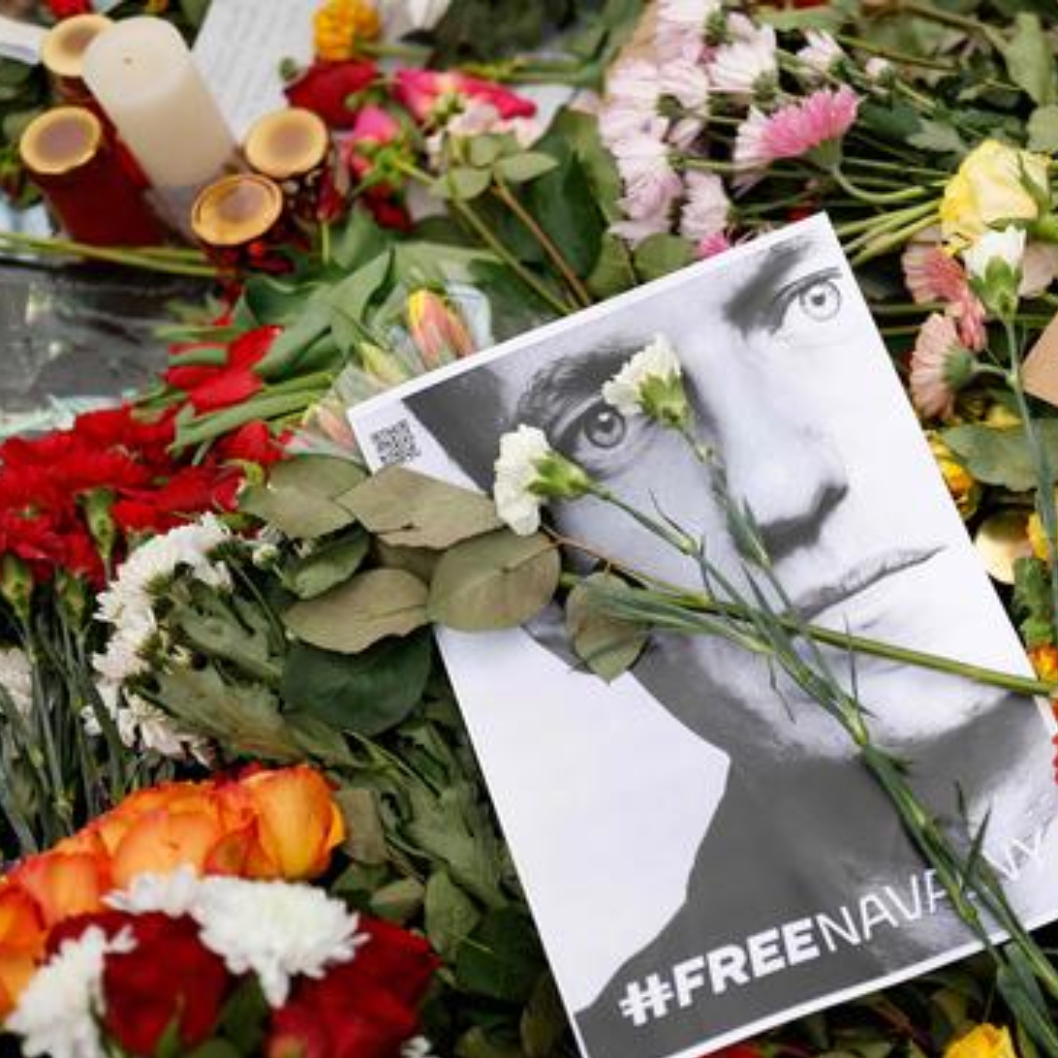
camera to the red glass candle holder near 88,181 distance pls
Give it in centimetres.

96.5

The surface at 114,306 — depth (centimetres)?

99.6

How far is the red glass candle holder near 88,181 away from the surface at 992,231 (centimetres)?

46.2

